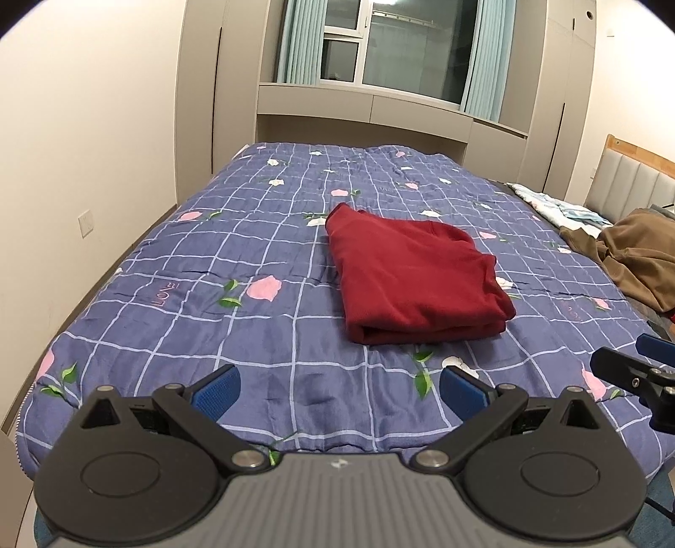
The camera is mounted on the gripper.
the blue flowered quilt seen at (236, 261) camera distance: 42 cm
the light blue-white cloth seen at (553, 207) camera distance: 118 cm
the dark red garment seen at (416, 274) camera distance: 35 cm
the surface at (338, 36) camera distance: 188 cm
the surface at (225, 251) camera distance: 43 cm
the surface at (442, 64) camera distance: 214 cm
